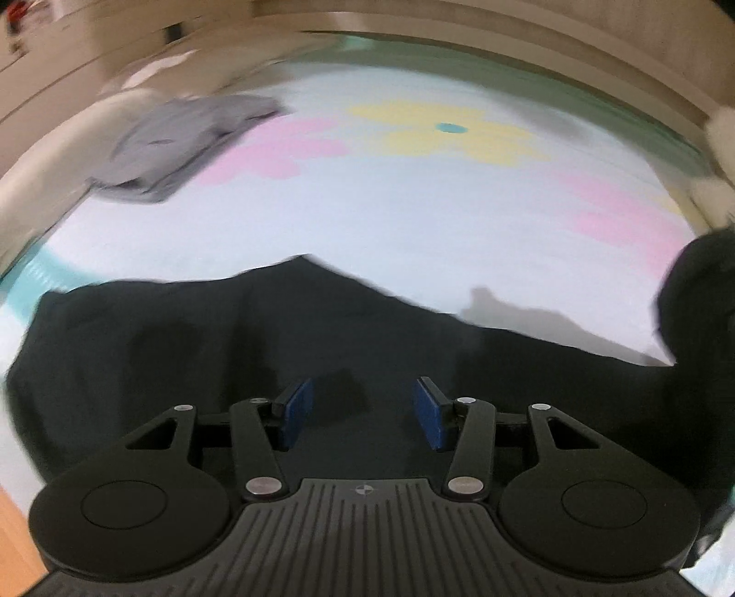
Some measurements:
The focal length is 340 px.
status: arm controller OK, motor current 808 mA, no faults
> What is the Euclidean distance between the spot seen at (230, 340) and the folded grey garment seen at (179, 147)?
approx 13.2 inches
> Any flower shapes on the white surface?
Yes, there are large flower shapes on it.
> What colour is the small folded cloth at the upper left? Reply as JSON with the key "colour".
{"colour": "grey"}
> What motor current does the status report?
808 mA
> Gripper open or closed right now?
The gripper is open.
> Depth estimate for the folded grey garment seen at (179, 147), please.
15.6 inches or so.
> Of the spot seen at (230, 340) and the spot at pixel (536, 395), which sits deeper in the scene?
My answer is the spot seen at (230, 340).
